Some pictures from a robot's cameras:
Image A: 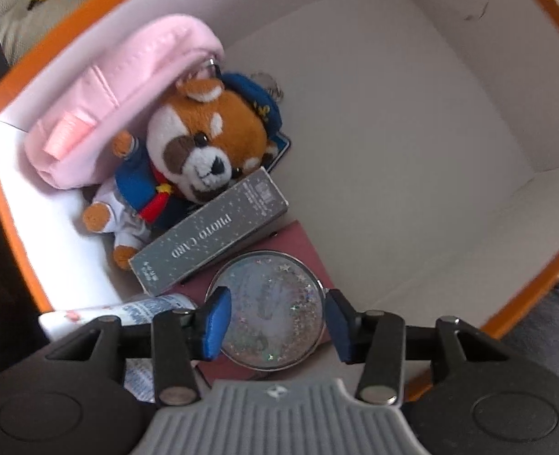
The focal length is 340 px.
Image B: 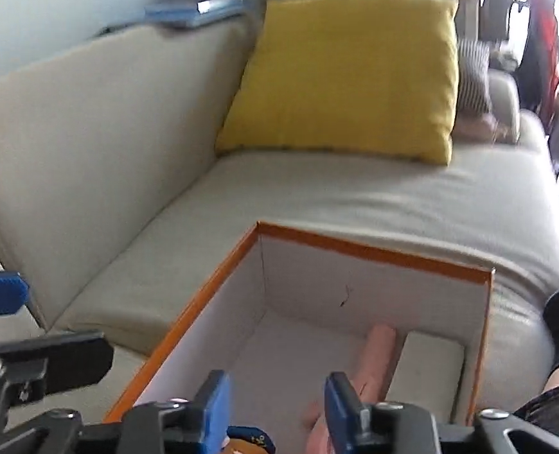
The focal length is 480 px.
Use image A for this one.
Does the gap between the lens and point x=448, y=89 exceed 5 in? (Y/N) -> Y
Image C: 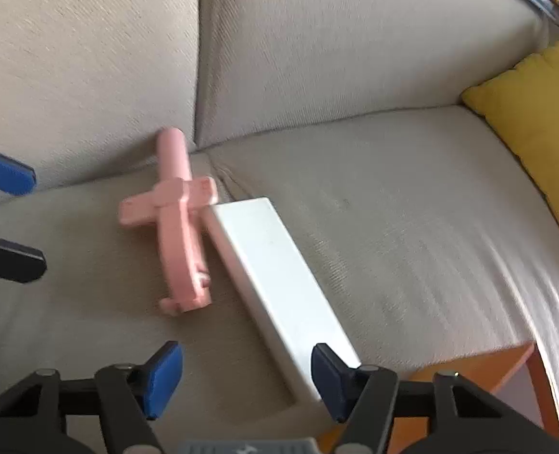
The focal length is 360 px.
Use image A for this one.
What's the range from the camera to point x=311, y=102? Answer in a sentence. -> The camera is 8.3 in from point x=311, y=102.
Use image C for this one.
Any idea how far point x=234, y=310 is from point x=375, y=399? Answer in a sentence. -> It comes to 8.1 in.
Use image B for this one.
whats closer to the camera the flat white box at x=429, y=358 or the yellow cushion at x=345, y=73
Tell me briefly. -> Looks like the flat white box.
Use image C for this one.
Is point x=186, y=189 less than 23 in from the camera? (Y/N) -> Y
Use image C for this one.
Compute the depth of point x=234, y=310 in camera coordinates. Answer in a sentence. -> The camera is 10.7 in from point x=234, y=310.
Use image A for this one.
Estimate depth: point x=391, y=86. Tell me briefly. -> Depth: 8.2 in.
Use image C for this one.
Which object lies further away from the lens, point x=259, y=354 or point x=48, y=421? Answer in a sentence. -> Point x=259, y=354 is further away.
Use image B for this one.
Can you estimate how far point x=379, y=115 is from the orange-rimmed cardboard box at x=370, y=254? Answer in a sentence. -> I get 20.7 in.
